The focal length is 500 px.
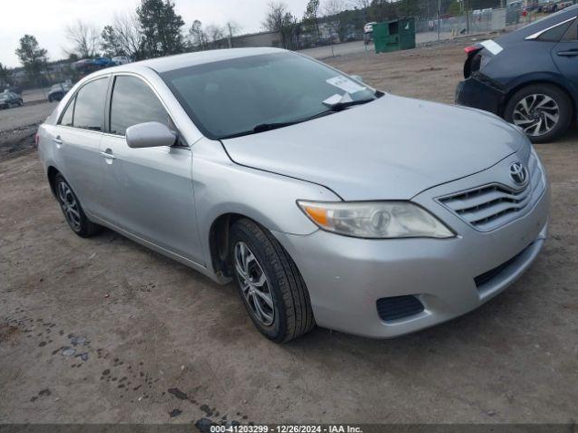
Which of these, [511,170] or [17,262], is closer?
[511,170]

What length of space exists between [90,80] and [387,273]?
11.4 ft

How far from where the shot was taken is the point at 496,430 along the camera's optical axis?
81.6 inches

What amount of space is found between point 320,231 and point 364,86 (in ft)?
6.66

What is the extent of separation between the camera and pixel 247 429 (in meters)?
2.31

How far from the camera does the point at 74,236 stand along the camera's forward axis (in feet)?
17.3

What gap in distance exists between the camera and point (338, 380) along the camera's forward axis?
2.51 meters

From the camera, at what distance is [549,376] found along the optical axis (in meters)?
2.31

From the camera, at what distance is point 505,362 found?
96.2 inches

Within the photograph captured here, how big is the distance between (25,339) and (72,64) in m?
65.0

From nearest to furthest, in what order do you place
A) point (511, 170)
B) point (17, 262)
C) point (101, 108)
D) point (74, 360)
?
point (511, 170) < point (74, 360) < point (101, 108) < point (17, 262)

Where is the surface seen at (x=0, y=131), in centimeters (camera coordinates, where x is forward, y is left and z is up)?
(1904, 1097, 323)

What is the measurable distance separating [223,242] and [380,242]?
46.6 inches

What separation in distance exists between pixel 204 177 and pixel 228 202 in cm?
28

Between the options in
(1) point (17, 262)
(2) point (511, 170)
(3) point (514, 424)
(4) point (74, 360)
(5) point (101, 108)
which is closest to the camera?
(3) point (514, 424)

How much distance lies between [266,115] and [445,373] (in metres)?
1.85

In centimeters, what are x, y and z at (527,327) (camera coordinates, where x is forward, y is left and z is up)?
(266, -127, -59)

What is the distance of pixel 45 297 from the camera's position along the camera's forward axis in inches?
157

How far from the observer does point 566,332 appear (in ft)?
8.47

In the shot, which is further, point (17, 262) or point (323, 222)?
point (17, 262)

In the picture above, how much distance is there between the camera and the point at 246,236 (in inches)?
105

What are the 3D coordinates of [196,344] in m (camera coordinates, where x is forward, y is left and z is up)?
(3.02, 0.56, -0.77)

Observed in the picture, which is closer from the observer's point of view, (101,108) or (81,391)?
(81,391)
